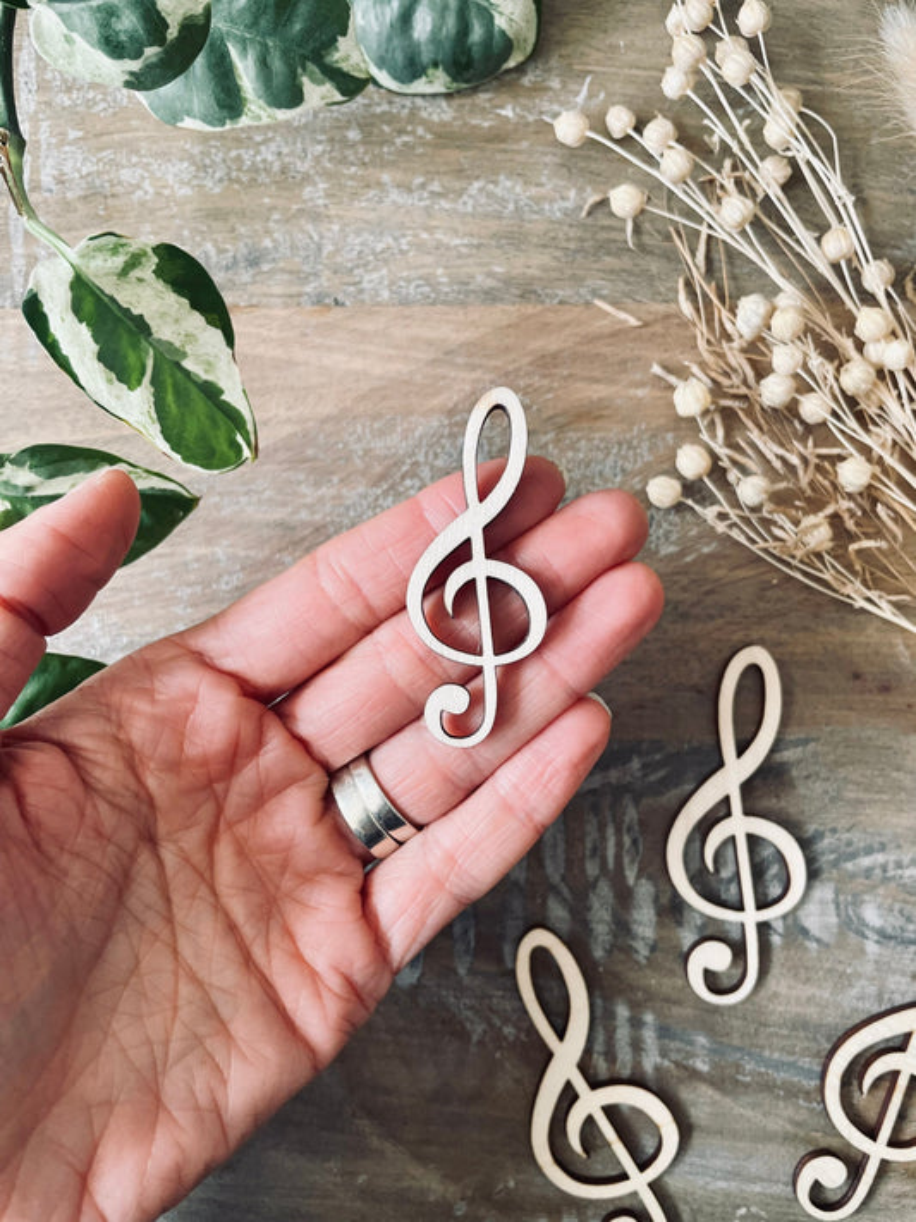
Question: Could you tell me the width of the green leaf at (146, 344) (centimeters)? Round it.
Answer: 3 centimeters

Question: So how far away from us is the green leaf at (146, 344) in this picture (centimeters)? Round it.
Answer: 29 centimeters

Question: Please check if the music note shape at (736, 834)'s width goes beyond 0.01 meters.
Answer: yep

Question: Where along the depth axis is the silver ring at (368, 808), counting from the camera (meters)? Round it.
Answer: 0.31 meters

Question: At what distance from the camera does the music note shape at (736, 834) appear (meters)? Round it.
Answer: 0.33 meters

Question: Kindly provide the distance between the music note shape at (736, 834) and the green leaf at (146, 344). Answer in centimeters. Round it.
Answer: 15 centimeters

